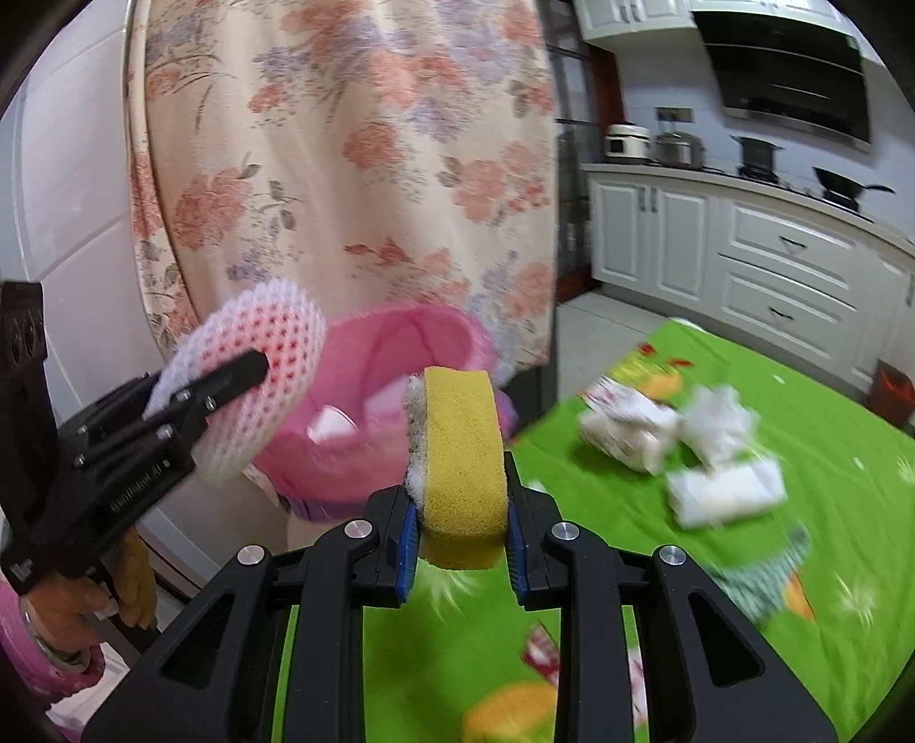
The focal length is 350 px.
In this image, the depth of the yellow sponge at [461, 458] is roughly 10.0 cm.
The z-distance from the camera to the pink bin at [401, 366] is 43.9 cm.
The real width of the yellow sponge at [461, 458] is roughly 2.8 cm.
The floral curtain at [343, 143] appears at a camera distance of 37.5 cm.
